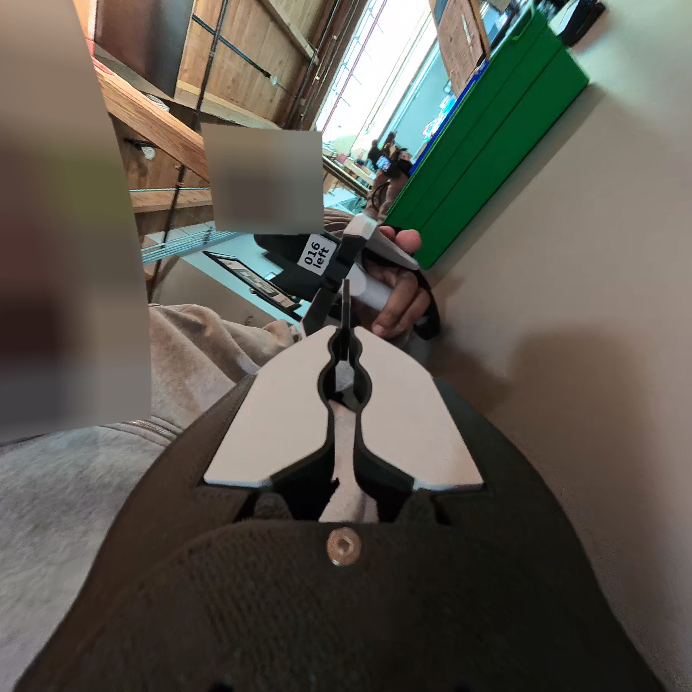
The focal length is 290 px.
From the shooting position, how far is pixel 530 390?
0.490 ft

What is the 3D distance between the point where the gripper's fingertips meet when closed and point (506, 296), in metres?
0.146

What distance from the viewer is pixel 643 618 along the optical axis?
75 mm

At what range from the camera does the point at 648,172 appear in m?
0.164

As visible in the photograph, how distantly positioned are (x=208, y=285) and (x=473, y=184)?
4.654 metres

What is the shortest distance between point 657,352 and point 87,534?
33.1 cm

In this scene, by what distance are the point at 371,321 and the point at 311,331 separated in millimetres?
95

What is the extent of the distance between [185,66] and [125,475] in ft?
14.897

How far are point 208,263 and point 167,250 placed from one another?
2.392 ft

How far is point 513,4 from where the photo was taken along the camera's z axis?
3054 millimetres

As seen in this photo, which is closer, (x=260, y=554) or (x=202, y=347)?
(x=260, y=554)

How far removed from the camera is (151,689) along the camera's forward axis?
0.037 metres

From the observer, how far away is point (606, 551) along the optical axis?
89 millimetres

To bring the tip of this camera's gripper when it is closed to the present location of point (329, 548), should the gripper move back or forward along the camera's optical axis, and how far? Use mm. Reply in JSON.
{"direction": "back", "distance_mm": 95}

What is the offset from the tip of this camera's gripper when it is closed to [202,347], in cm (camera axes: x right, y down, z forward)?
(-20.0, 1.0, 26.0)

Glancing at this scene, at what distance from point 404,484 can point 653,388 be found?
0.103 meters

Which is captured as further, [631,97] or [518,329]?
[631,97]

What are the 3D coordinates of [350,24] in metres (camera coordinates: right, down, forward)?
(0.074, -5.300, 4.784)

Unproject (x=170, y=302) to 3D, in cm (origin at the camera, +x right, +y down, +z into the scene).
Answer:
(-277.8, -69.2, 459.0)

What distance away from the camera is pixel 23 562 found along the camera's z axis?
17.1 cm

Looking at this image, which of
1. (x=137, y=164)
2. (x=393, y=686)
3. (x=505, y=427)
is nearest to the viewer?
(x=393, y=686)

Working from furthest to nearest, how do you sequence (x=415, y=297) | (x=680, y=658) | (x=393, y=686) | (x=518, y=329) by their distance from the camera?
(x=415, y=297), (x=518, y=329), (x=680, y=658), (x=393, y=686)

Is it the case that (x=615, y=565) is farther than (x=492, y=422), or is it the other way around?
(x=492, y=422)

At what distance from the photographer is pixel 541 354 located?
0.157 m

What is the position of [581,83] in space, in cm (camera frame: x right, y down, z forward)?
(25.8, -28.8, 31.9)

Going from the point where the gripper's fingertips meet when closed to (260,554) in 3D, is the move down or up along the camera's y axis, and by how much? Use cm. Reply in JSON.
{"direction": "down", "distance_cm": 4.2}

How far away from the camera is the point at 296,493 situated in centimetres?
7.1
